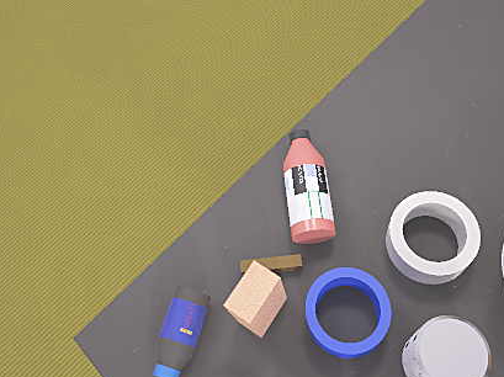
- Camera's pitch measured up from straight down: 24 deg
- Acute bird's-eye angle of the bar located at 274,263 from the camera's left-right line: 4 deg
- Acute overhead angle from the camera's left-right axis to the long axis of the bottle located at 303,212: 85 deg
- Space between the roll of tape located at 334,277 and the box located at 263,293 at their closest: 0.03 meters
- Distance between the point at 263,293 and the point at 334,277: 0.11 meters
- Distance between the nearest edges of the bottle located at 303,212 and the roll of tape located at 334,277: 0.05 meters
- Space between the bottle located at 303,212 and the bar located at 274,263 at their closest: 0.02 meters
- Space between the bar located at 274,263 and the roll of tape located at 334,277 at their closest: 0.03 meters
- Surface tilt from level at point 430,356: 0 deg
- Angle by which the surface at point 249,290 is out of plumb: 90 deg
